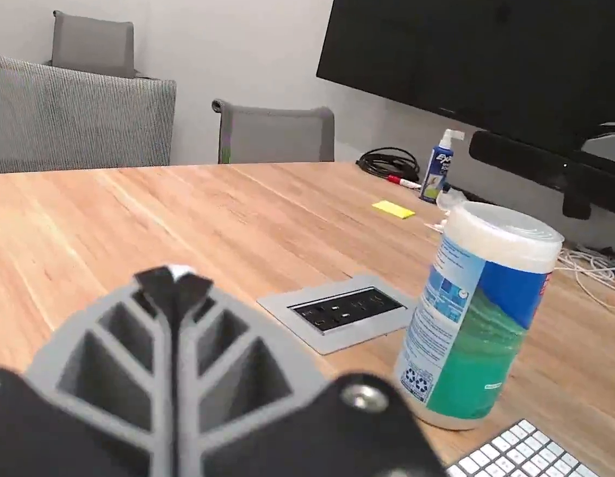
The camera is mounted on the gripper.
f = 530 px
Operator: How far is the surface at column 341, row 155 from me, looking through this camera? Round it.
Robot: 185 centimeters
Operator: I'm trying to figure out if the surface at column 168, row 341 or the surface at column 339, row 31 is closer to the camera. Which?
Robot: The surface at column 168, row 341
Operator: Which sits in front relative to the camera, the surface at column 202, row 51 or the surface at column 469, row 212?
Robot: The surface at column 469, row 212
